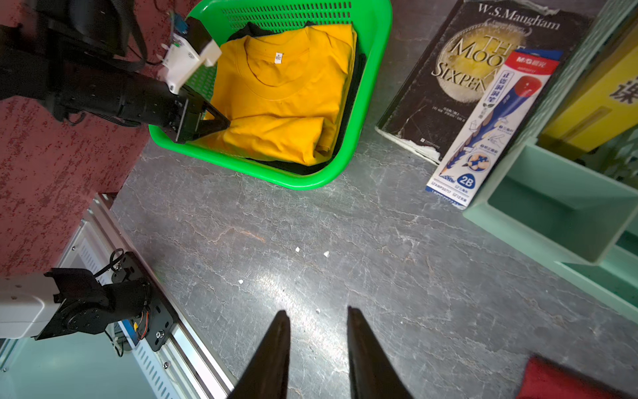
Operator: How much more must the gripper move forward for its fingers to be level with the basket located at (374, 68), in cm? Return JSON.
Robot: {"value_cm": 23.7}
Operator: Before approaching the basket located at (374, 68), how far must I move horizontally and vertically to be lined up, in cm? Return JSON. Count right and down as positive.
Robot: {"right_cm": 6.8, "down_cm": -9.5}
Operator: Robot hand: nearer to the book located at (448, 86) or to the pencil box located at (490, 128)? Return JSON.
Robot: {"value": "pencil box"}
